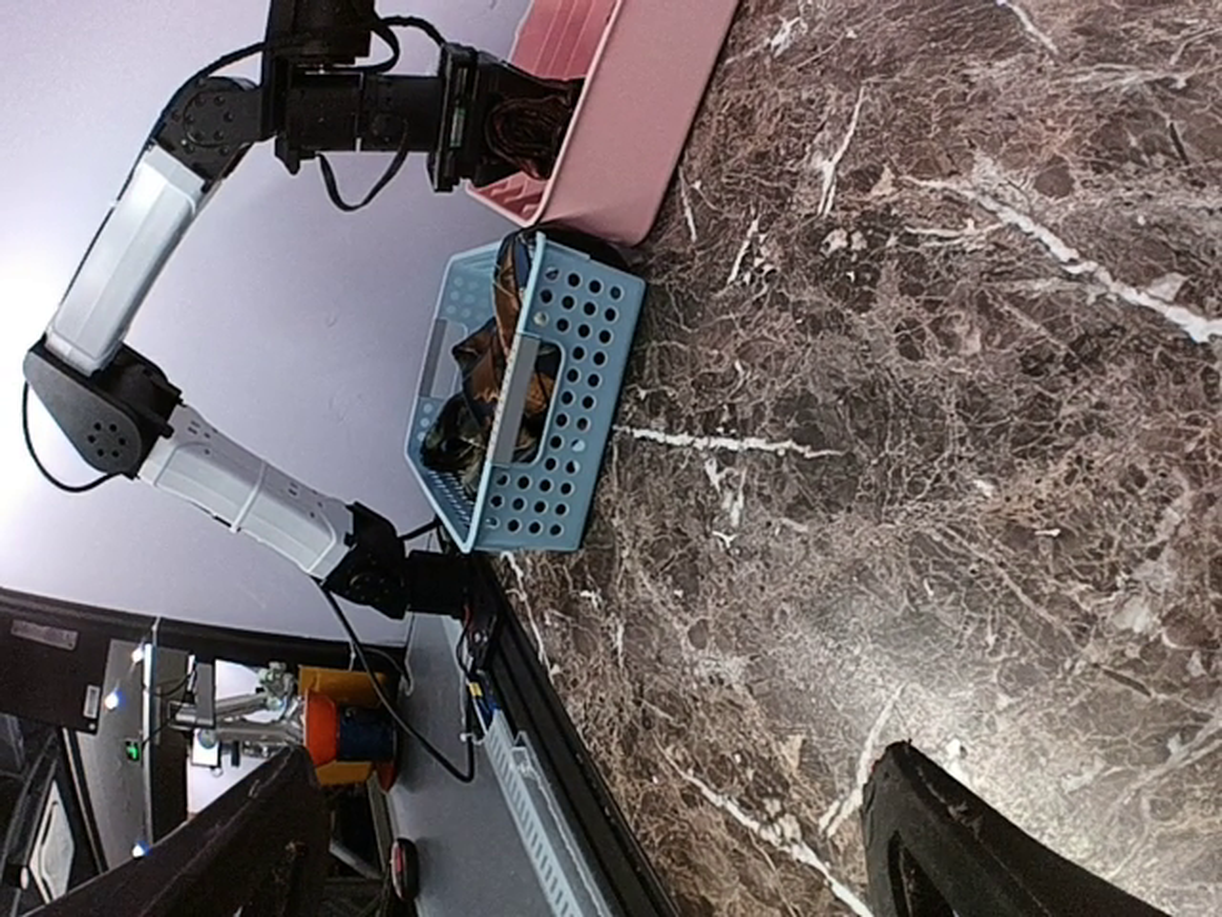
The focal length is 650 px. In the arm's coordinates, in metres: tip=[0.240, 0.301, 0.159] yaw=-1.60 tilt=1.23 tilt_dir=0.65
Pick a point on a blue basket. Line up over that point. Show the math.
Blue basket: at (583, 304)
Where the gripper would land: (1025, 713)
Error right in the image ≈ -0.207 m
Error up in the image ≈ 0.253 m
Image right, in the arm's axes = (cos(yaw), sin(yaw)) = (cos(-1.60), sin(-1.60)) = (-0.029, -1.000)
Image up, in the arm's axes = (-sin(yaw), cos(yaw)) = (1.000, -0.029)
Move = error right * image right + error up * image up = -0.207 * (-0.029, -1.000) + 0.253 * (1.000, -0.029) = (0.259, 0.200) m
New position = tip + move = (0.240, 0.301) + (0.259, 0.200) = (0.499, 0.501) m
Distance to move = sqrt(0.259^2 + 0.200^2) = 0.327 m
Lined up already (within 0.02 m)? 0.327 >= 0.02, so no
